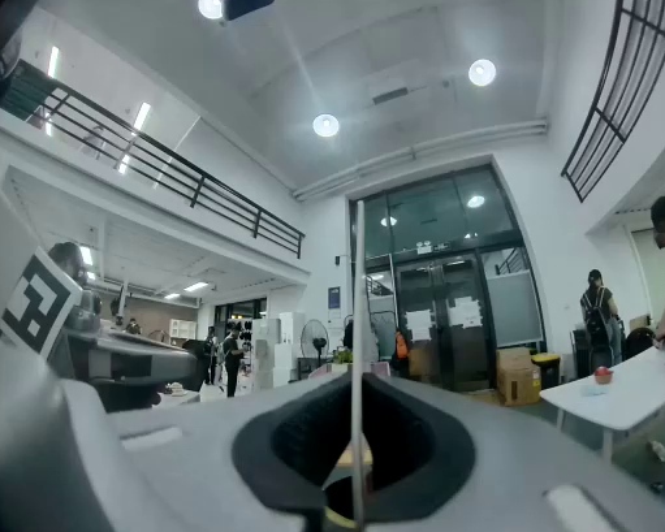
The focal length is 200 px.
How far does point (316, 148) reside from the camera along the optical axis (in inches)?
158.92

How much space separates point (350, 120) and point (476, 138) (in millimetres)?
2619

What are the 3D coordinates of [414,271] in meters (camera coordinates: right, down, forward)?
(1.579, 0.093, 3.558)

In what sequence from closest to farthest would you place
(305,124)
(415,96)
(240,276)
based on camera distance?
(415,96)
(305,124)
(240,276)

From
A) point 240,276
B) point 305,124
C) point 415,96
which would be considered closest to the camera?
point 415,96

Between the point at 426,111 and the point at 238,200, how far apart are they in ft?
13.069

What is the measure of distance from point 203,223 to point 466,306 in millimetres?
4442

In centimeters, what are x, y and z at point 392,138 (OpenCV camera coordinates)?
(119.4, -274.4, 364.9)

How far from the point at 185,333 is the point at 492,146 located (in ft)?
33.815

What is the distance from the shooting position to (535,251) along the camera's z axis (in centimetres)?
218.7

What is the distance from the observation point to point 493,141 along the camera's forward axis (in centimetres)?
290.4

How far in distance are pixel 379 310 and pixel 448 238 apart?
1.998 metres

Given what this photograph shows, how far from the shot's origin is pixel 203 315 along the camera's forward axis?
6453mm

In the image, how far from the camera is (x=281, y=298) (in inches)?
190.23

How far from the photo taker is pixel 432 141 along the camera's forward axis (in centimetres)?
334.0

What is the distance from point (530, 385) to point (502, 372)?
429 millimetres

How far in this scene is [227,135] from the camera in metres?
3.443

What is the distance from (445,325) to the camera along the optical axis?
9.744 feet

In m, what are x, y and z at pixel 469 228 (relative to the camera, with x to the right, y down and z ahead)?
(2.638, -0.777, 3.235)

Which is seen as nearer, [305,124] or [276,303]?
[305,124]

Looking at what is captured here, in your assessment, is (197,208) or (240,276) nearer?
(197,208)

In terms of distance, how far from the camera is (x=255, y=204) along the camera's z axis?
381.2 cm

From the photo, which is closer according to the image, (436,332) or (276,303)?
(436,332)
